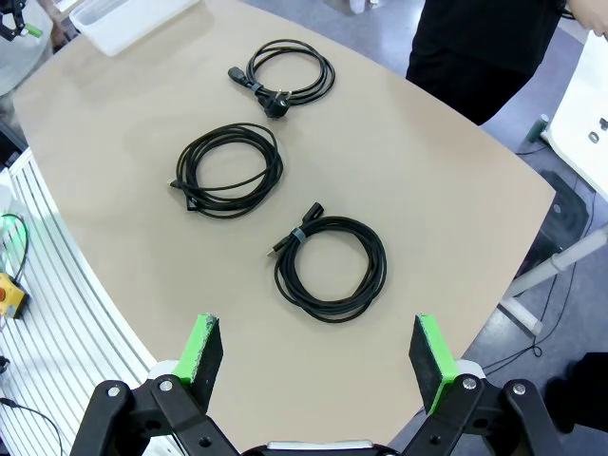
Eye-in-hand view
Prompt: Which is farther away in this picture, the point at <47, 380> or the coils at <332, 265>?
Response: The point at <47, 380>

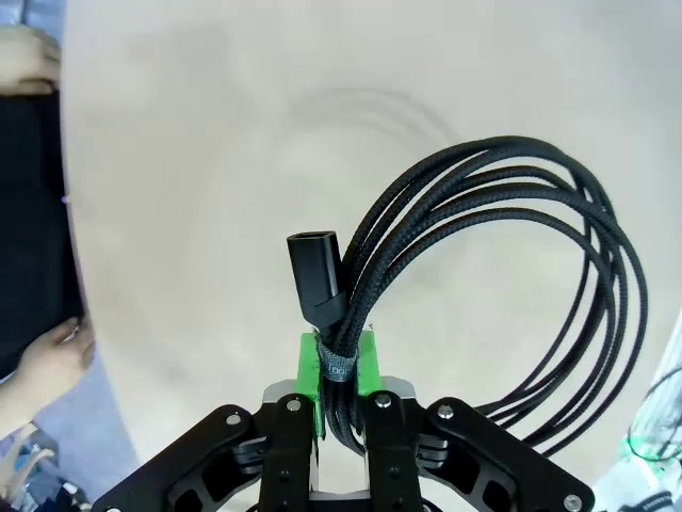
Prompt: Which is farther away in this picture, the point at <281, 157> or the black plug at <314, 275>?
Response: The point at <281, 157>

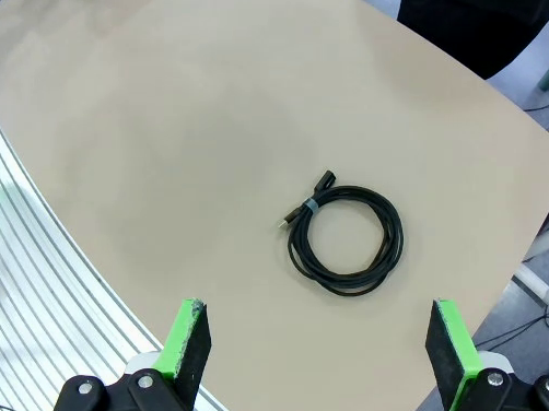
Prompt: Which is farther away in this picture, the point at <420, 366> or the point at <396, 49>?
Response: The point at <396, 49>

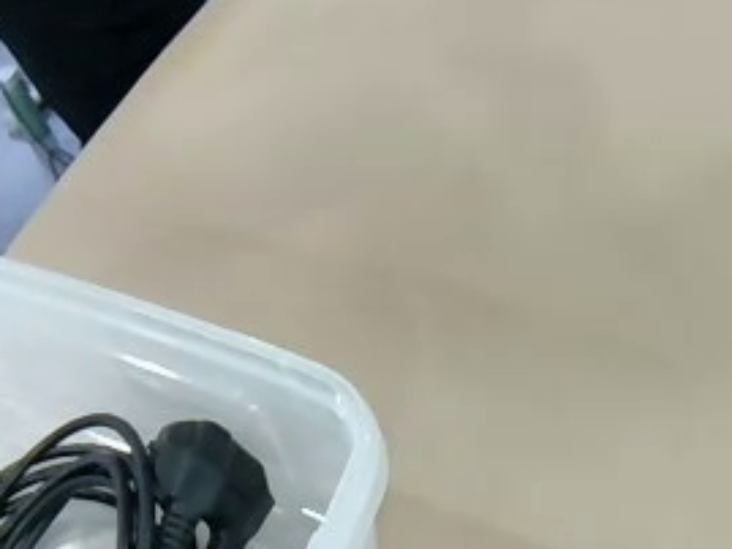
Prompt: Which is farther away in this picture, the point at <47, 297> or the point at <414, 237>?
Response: The point at <414, 237>

